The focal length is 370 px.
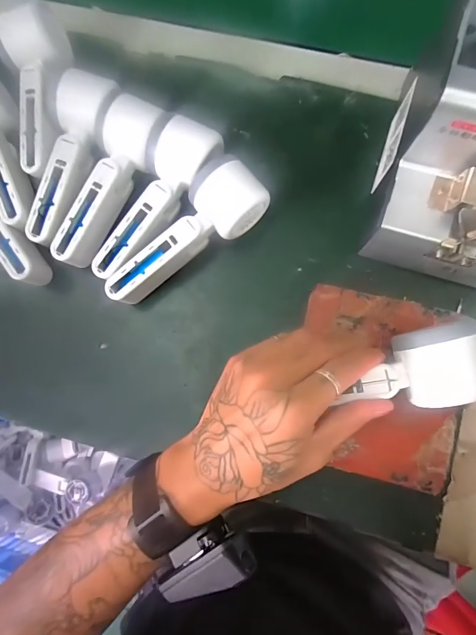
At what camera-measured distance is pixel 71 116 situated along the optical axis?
34.1 cm

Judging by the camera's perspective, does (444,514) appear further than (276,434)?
Yes

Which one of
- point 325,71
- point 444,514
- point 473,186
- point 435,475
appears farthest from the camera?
point 325,71

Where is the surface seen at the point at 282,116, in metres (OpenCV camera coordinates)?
(0.044, -0.201, 0.367)

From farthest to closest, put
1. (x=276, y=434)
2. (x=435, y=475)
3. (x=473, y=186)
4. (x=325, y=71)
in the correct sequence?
(x=325, y=71), (x=435, y=475), (x=473, y=186), (x=276, y=434)

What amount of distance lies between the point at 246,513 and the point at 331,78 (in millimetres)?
523

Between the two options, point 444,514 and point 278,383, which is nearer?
point 278,383

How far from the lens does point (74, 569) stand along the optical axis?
0.26m

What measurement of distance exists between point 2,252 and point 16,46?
7.79 inches

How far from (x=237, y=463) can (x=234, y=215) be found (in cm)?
20.0

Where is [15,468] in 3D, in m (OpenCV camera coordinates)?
(-0.495, 0.336, 0.819)

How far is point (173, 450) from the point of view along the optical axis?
0.890ft

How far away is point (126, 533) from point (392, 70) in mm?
476

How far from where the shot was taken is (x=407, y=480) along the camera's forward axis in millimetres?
286

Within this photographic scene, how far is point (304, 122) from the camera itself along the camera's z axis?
35.9 cm

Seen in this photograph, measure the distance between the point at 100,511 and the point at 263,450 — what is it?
141 millimetres

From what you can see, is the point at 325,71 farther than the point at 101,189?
Yes

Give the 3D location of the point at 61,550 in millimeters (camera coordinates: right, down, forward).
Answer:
(-129, 170, 268)

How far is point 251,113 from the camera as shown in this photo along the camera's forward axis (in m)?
0.37

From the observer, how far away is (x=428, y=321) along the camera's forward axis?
30.1 cm

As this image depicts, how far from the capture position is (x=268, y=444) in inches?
8.70

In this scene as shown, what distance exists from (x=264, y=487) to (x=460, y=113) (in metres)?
0.26

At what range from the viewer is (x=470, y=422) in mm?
327
